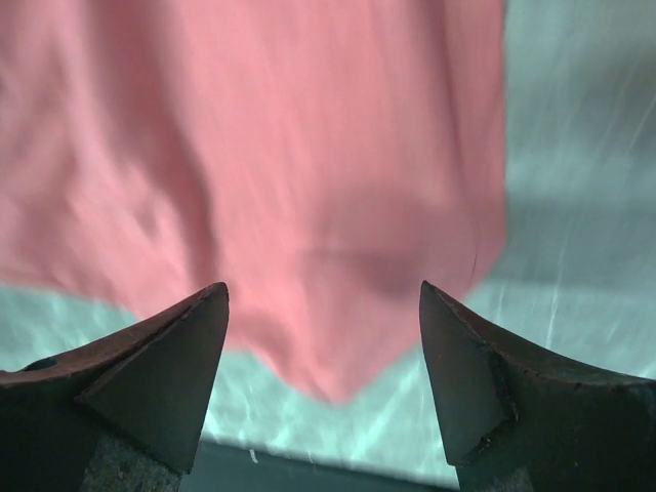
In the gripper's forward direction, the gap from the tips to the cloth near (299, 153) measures 6.4 cm.
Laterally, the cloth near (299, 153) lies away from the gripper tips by 1.1 cm left.
